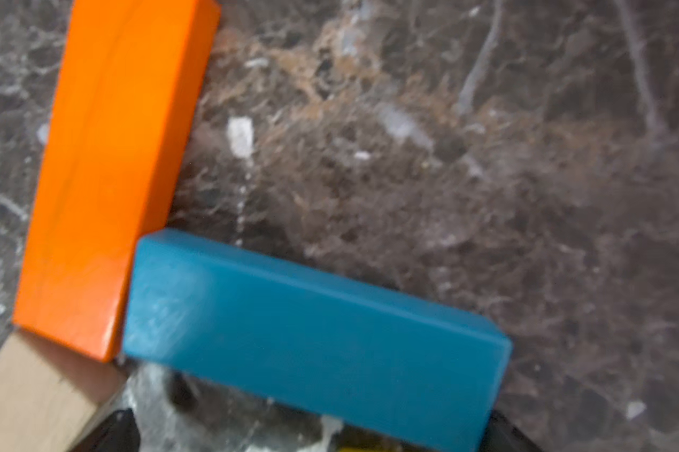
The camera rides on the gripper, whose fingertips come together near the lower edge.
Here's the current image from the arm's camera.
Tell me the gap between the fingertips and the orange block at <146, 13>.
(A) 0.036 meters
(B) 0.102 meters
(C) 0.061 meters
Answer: (B)
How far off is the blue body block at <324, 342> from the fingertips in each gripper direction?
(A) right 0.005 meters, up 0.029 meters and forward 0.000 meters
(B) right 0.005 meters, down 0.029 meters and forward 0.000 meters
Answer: (A)
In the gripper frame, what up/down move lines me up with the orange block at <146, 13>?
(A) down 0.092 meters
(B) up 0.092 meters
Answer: (B)
